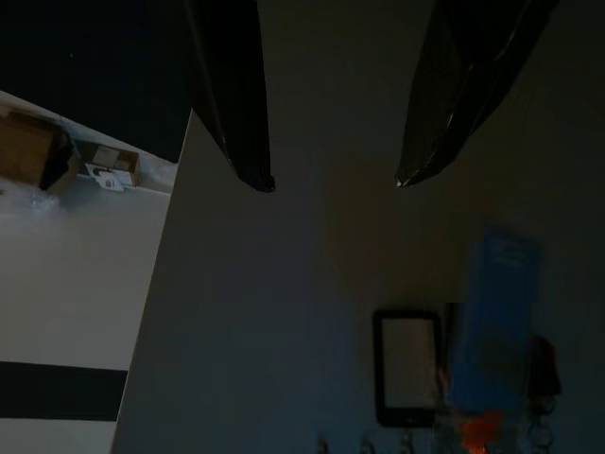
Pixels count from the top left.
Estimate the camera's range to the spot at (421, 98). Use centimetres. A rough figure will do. 10 centimeters
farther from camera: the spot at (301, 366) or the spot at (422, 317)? the spot at (422, 317)
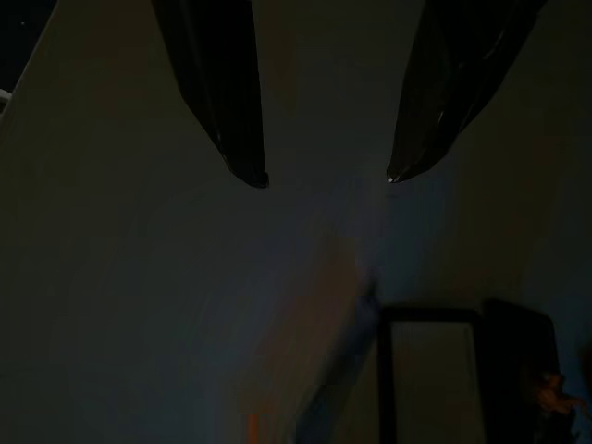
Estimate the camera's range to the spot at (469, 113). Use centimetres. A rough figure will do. 8 centimeters
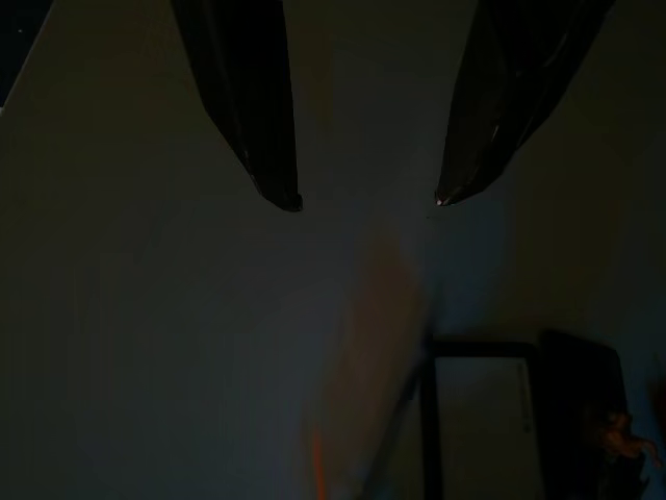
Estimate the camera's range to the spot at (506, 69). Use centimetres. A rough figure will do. 7 centimeters
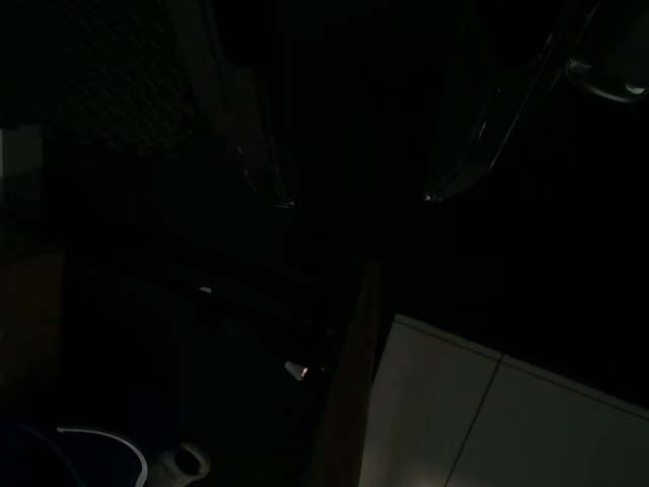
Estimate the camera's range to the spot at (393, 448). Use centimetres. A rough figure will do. 81 centimeters
